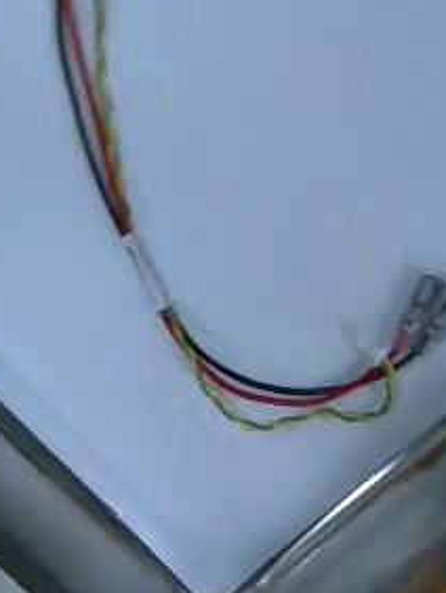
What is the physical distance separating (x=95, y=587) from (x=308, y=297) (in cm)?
10.3

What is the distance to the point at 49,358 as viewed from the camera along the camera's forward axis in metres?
0.25

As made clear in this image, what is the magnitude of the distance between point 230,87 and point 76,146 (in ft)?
0.15

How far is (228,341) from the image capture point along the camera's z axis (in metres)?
0.24

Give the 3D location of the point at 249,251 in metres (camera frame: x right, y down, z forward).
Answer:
(0.007, -0.013, 0.228)

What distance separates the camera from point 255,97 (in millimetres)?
215

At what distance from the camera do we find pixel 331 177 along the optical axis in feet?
0.72

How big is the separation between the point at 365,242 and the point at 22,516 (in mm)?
123

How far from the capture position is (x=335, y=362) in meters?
0.23

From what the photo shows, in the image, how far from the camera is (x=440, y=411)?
0.769 ft

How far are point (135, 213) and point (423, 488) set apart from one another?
0.356ft

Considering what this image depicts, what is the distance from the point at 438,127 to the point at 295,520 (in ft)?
0.40

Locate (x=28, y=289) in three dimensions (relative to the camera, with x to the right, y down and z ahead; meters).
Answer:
(-0.057, -0.002, 0.240)

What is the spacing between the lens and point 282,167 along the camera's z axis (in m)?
0.22

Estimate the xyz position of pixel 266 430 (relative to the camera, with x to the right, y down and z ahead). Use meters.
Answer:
(0.012, 0.038, 0.243)

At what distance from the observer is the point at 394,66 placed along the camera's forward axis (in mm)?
208

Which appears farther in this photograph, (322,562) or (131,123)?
(322,562)

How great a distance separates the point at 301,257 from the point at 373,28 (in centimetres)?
6.2

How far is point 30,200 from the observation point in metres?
0.23

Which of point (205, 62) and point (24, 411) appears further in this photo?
point (24, 411)

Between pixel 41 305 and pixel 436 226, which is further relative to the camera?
pixel 41 305
